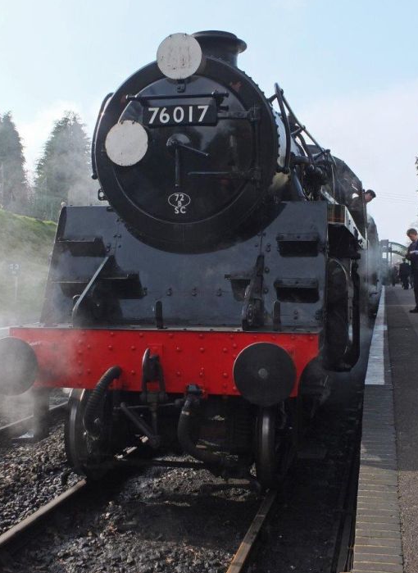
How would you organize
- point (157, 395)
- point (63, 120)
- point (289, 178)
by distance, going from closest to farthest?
point (157, 395) → point (289, 178) → point (63, 120)

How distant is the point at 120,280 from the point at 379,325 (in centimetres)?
578

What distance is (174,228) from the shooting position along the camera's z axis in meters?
4.27

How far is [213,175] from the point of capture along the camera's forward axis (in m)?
4.15

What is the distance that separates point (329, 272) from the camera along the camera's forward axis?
430cm

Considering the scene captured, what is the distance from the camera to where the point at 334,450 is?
5.16 metres

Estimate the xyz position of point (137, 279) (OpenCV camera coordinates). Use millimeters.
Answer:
(-472, -49, 4347)

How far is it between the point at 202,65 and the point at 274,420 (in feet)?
7.39

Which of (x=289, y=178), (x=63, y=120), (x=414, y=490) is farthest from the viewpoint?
(x=63, y=120)

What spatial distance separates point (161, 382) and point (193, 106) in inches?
68.5

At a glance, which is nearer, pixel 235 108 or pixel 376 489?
pixel 376 489

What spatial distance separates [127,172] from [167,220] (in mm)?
424

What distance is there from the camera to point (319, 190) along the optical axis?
544 cm

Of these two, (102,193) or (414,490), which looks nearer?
(414,490)

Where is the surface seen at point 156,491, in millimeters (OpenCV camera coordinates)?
(-335, 1317, 4283)

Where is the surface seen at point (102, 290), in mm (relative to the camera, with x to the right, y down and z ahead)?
(-693, 26, 4317)

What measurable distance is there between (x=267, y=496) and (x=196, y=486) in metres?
0.56

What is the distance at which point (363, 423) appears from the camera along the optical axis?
411cm

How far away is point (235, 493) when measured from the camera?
4296 millimetres

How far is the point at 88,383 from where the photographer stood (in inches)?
152

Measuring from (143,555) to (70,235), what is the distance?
219cm

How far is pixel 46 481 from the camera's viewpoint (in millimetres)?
4430

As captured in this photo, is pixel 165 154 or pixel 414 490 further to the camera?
pixel 165 154
